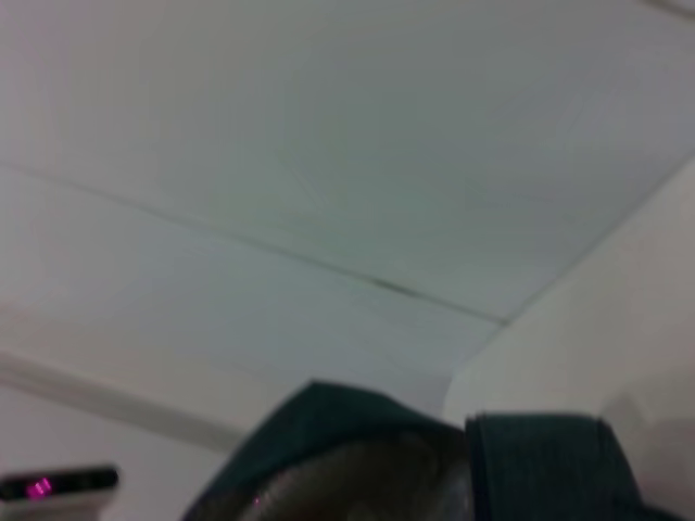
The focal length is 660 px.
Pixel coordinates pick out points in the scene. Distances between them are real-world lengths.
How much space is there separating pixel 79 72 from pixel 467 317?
0.40 meters

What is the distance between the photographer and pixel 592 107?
41.1 cm

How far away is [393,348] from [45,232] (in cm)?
39.6

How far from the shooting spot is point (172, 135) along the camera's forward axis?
0.52 m

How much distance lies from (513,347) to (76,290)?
1.721 feet

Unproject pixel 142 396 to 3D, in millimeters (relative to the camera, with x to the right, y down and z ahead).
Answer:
(-351, 223, 1098)

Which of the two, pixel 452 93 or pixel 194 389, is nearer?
pixel 452 93

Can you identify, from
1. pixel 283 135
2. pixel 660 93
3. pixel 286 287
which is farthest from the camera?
pixel 286 287

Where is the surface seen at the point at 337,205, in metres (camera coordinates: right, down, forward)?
(-0.015, -0.048, 0.547)

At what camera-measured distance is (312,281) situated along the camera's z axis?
66.0 cm

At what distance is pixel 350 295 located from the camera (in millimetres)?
666

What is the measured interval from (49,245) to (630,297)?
1.933ft

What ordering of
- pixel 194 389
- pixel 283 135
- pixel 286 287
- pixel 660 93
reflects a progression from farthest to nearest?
pixel 194 389, pixel 286 287, pixel 283 135, pixel 660 93

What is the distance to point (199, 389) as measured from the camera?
100.8 cm

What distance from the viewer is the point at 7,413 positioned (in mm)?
1172

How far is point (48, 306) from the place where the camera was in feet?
2.86

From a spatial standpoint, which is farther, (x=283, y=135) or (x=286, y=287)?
(x=286, y=287)

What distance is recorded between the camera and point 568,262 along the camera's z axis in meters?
0.55

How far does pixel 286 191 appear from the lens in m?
0.55

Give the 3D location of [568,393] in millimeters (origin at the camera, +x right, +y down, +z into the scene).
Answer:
(159, 98, 493)

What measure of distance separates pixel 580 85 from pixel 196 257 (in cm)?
41.7

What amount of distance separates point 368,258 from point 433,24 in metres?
0.26

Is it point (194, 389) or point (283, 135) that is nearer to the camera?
point (283, 135)
